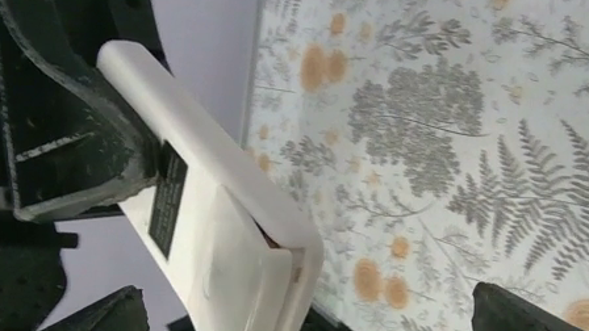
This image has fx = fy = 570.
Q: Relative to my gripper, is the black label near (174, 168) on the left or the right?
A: left
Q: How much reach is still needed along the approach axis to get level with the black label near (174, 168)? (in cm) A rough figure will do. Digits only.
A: 4
